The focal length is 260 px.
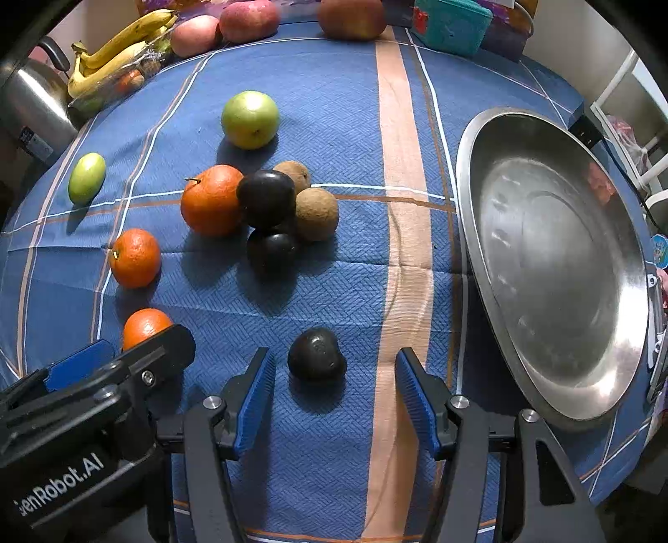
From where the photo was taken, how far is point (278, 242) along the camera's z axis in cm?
11.4

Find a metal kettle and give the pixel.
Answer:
(29, 109)

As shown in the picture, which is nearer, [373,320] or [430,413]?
[430,413]

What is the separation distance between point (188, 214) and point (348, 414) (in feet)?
0.422

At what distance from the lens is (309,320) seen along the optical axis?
126 mm

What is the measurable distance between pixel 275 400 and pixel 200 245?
97 millimetres

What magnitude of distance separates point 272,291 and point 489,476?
0.566 feet

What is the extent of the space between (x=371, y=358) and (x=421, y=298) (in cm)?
3.9

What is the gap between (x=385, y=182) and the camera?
0.139 meters

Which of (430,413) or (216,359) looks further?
(216,359)

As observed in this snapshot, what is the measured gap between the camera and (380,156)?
0.465 ft

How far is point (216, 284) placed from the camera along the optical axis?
130 millimetres

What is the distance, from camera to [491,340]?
120 millimetres

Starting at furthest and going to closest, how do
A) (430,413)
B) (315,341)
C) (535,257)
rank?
(535,257)
(315,341)
(430,413)

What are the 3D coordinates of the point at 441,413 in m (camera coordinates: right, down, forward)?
(0.034, 0.040, 0.068)

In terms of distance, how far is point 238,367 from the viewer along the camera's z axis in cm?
12.1

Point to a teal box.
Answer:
(451, 25)

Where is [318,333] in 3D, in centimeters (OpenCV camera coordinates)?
(-0.6, 2.0, 11.1)

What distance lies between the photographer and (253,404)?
0.264ft
